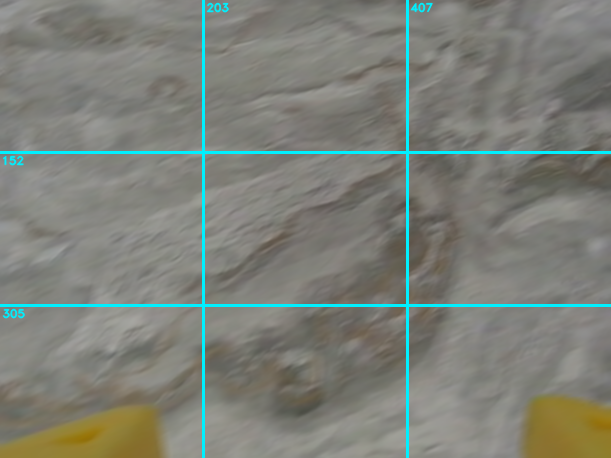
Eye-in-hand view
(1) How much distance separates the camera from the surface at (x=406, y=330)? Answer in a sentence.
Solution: It's roughly 230 millimeters from the lens.
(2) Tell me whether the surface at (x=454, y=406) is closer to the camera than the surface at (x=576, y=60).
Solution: Yes.
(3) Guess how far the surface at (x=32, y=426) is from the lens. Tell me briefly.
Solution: Depth: 214 millimeters.
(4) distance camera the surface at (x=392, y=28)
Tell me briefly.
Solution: 274 millimeters or so.
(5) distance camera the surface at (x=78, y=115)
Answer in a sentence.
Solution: I'd estimate 253 millimeters.
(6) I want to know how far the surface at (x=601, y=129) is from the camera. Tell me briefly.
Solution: Roughly 262 millimeters.
